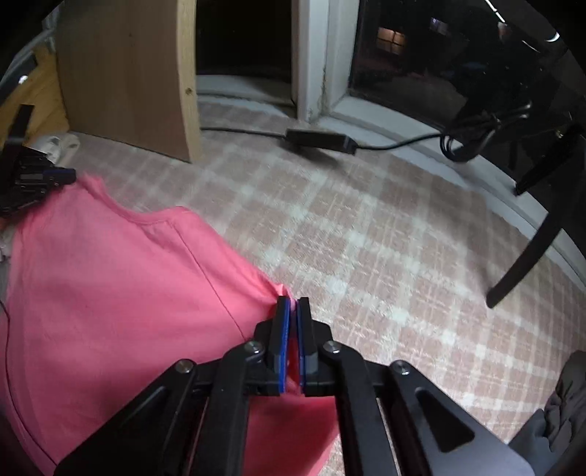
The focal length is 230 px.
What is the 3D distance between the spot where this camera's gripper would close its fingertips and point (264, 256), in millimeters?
69

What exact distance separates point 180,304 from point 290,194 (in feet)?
0.468

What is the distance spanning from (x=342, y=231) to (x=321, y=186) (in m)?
0.056

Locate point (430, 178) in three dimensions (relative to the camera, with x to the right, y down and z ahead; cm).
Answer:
(16.8, -8.0, 23.0)

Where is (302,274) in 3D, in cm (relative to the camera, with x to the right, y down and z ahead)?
(0.8, 2.5, 18.1)

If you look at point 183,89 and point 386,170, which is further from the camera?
point 386,170

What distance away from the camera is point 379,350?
15.0 cm

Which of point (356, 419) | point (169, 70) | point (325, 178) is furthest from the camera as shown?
point (325, 178)

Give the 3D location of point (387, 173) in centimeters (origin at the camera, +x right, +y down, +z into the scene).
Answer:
(10.8, -8.1, 23.2)

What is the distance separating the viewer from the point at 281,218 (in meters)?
0.205

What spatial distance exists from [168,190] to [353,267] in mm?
214

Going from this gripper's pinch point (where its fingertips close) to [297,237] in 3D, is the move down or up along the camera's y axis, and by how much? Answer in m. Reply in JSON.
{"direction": "up", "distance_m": 0.042}

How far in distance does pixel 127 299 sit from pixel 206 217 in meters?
0.110

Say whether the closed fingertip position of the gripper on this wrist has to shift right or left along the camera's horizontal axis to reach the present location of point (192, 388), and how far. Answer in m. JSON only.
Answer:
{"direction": "left", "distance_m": 0.034}

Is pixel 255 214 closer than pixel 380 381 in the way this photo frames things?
No

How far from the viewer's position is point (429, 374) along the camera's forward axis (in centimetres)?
13.7

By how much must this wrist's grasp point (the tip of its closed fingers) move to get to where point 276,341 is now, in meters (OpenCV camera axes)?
(-0.008, 0.001, -0.049)

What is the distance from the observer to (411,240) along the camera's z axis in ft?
0.636

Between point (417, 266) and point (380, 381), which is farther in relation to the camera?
point (417, 266)

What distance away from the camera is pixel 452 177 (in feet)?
0.753

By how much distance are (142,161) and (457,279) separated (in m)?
0.411

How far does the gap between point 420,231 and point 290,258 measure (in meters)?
0.131

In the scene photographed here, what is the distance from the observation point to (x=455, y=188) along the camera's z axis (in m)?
0.225

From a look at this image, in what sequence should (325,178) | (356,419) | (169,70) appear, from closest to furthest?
(356,419)
(169,70)
(325,178)

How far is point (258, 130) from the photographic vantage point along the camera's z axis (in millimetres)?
269

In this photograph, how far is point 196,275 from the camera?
14.4 centimetres

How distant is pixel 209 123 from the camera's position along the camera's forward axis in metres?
0.285
